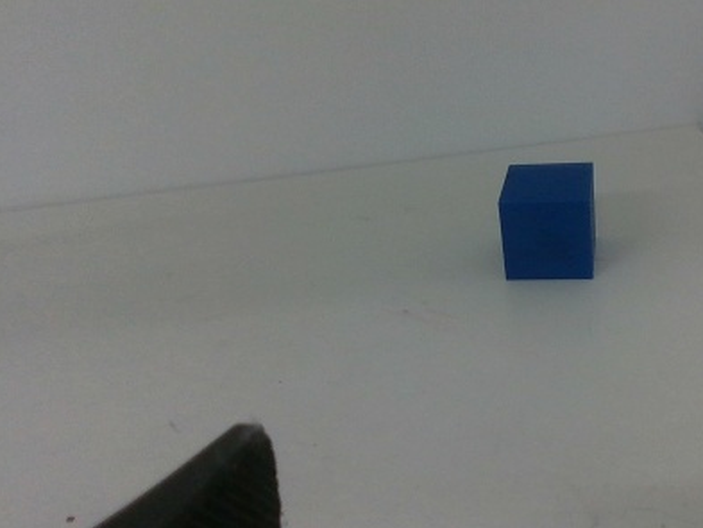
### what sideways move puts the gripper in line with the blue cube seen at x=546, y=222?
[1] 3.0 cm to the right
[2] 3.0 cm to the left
1

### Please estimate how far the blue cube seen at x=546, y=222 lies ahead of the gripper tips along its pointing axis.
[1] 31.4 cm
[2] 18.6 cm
1

